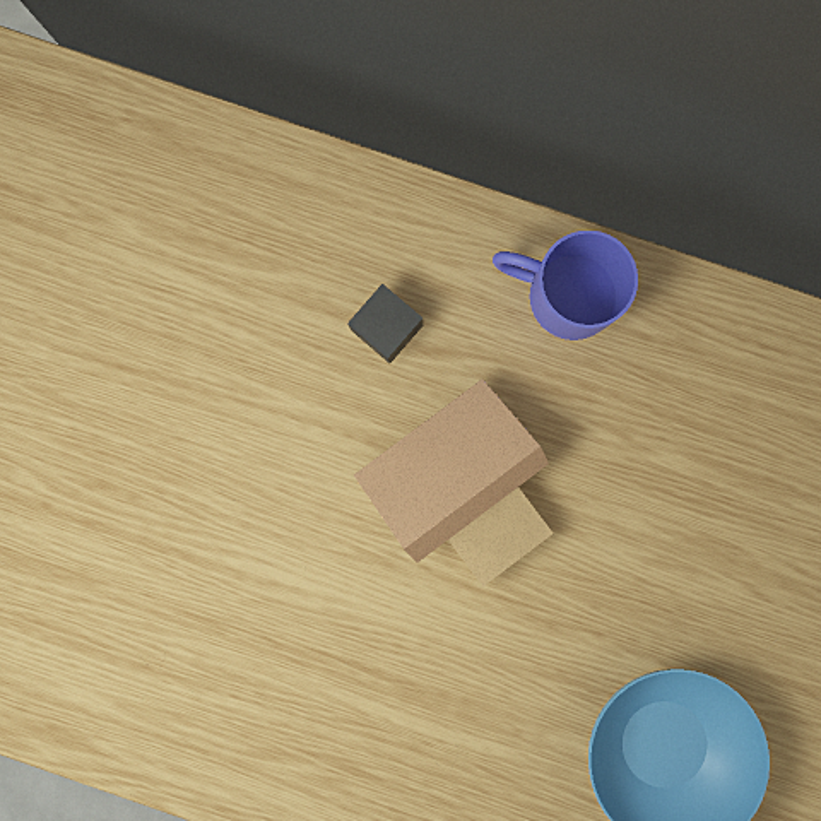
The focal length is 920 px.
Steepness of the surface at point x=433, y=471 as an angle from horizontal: 30°
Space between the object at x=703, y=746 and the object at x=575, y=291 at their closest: 11 inches
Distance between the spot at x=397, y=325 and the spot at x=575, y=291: 6 inches
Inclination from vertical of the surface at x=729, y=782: 45°
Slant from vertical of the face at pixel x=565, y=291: 90°
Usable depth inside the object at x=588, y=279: 3 inches
